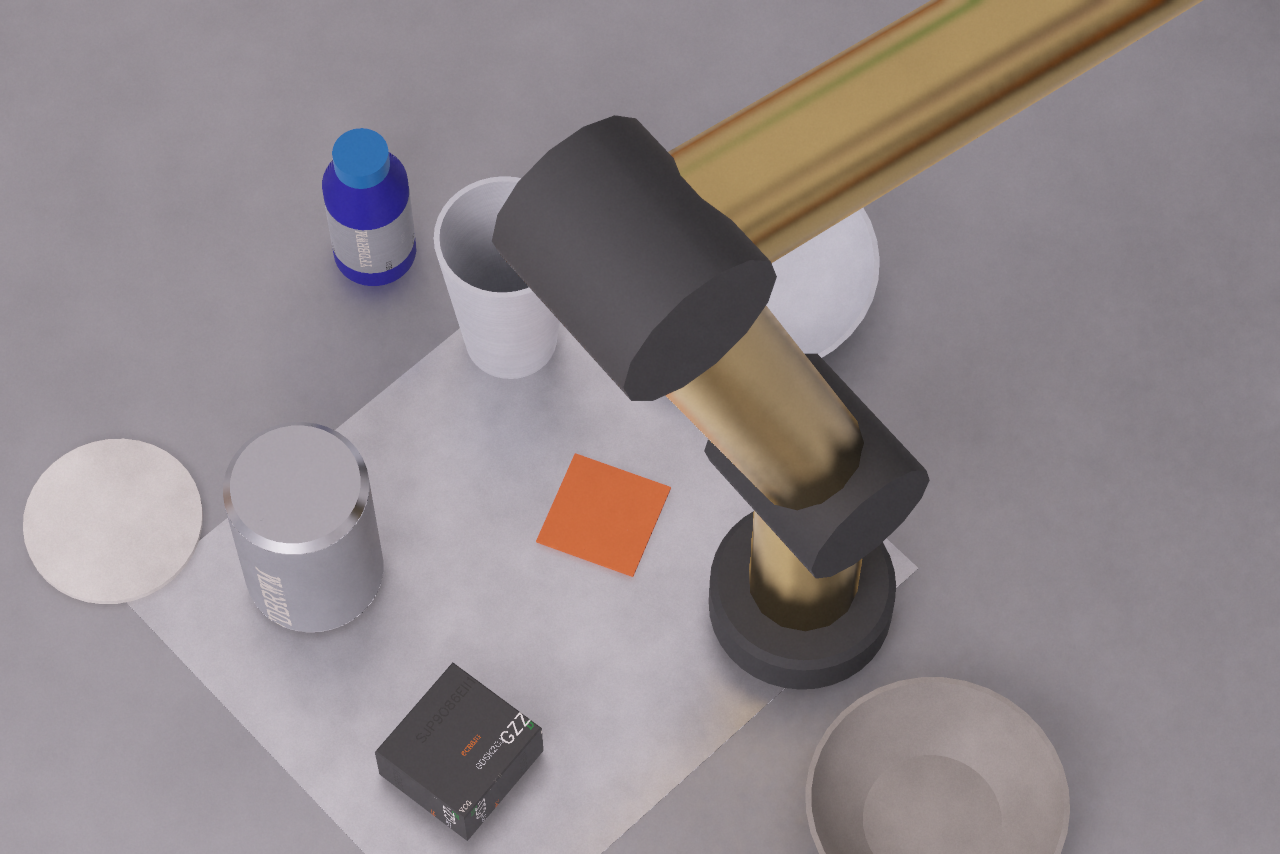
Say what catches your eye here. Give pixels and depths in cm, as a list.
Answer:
- coaster [113, 521]: 171.9 cm
- tile [603, 515]: 172.2 cm

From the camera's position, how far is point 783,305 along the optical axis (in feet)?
5.833

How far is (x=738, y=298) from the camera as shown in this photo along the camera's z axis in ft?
3.951

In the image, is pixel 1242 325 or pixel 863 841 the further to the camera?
pixel 1242 325

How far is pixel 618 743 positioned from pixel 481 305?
0.240 metres

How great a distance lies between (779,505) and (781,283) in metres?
0.293

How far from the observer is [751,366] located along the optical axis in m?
1.305

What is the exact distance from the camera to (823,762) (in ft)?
5.356

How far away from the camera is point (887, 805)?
1.649m

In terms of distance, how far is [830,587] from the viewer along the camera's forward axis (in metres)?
1.613

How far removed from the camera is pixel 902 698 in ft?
5.415

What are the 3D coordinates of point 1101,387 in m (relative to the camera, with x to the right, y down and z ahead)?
(0.254, -0.022, 1.761)

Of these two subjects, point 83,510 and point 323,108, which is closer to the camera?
point 83,510

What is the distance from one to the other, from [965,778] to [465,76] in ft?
1.669

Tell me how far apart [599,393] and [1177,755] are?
36.9cm

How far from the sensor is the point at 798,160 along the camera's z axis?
4.013 feet

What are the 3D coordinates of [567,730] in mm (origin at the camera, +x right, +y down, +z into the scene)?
(-38, 159, 1671)
